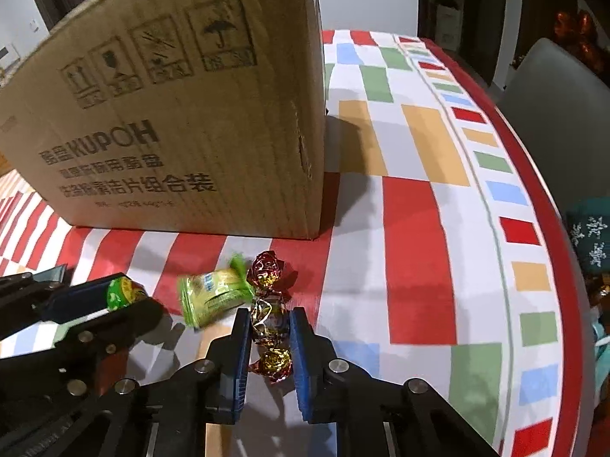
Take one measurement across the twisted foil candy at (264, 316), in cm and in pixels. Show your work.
Real span ≈ 1.5 cm
Edges: (250, 317), (284, 316)
Span in pixels = √((284 - 250)² + (317 - 316)²) = 34 px
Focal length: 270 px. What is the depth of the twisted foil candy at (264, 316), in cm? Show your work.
Depth = focal length × real span / span in pixels = 270 × 1.5 / 34 = 11.9 cm
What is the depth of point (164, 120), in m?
0.089
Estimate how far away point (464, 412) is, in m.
0.089
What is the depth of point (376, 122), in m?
0.208
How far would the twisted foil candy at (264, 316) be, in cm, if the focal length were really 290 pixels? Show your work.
Depth = focal length × real span / span in pixels = 290 × 1.5 / 34 = 12.8 cm
